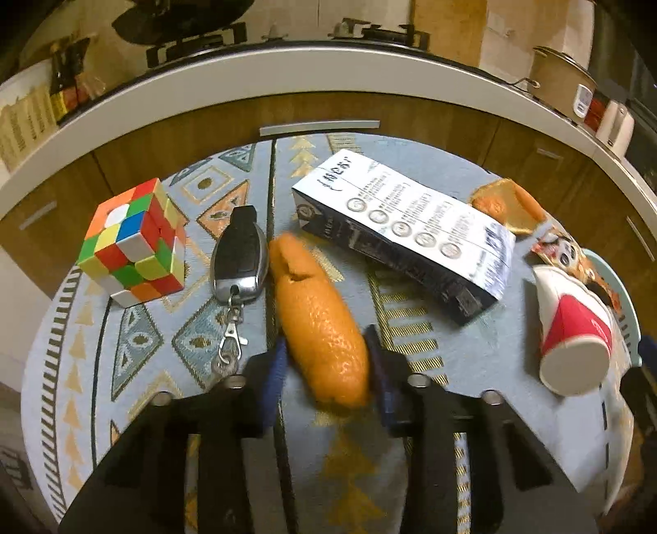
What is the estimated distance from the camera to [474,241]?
118 mm

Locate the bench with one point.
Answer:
(136, 411)

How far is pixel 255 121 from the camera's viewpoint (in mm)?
240

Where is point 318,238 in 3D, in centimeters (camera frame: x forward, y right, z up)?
(16.8, -0.7, 2.2)

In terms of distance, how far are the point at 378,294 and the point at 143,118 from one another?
0.960ft

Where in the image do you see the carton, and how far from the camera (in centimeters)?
[405, 230], 12.7 centimeters

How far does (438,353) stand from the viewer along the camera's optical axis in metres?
0.123

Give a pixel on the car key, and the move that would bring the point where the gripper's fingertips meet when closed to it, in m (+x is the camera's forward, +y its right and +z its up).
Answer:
[238,255], offset (0.013, -0.053, 0.045)

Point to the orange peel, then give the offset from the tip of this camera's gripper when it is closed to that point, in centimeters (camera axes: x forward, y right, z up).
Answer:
(318,325), offset (-2.7, -0.4, 1.3)

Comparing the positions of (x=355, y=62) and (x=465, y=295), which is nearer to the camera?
(x=465, y=295)

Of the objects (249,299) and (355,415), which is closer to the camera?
(355,415)

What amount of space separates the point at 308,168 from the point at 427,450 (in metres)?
0.222

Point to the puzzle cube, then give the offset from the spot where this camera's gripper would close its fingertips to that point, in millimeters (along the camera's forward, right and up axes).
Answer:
(134,242), offset (-29, -101, 50)

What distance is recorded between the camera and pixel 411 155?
23.6cm

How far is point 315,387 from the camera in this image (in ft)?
0.320

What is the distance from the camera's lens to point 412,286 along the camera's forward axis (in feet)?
0.483

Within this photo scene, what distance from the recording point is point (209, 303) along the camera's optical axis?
5.48 inches

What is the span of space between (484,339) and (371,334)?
75 mm

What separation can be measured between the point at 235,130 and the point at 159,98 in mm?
101

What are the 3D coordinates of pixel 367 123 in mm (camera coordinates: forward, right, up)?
(265, 47, 179)

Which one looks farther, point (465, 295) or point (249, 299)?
point (249, 299)

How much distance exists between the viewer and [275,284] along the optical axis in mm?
122
